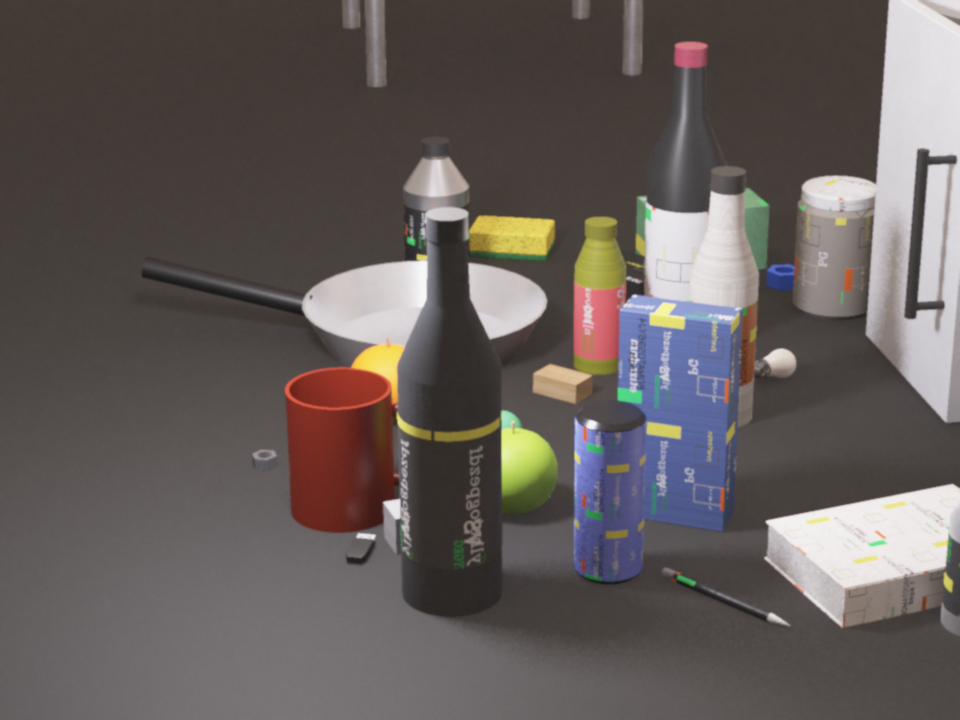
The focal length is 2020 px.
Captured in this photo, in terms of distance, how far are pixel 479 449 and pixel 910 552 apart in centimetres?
33.9

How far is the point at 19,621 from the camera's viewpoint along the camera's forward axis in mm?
1499

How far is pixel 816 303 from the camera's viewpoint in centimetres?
205.2

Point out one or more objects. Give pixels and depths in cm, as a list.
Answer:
- box (684, 405): 159.5 cm
- mug (340, 448): 160.0 cm

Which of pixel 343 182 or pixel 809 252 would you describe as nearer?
pixel 809 252

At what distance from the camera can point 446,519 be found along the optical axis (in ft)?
4.82

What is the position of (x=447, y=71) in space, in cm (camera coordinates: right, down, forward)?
(-4.8, -43.0, 301.5)

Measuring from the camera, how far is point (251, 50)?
314.6cm

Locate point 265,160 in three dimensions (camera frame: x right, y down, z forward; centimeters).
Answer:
(-27.5, -25.6, 259.5)

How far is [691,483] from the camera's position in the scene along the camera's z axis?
1618 millimetres

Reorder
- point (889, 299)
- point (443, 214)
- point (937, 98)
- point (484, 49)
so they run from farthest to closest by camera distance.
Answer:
point (484, 49)
point (889, 299)
point (937, 98)
point (443, 214)

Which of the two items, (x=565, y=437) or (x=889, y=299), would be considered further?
(x=889, y=299)

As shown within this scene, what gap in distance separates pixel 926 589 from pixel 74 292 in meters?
1.03

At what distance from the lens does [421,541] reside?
1484 millimetres

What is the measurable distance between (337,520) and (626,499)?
0.820 feet

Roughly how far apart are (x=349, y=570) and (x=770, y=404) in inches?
19.10

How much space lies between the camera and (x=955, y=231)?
1.76 m

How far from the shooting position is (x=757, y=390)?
1.89 m
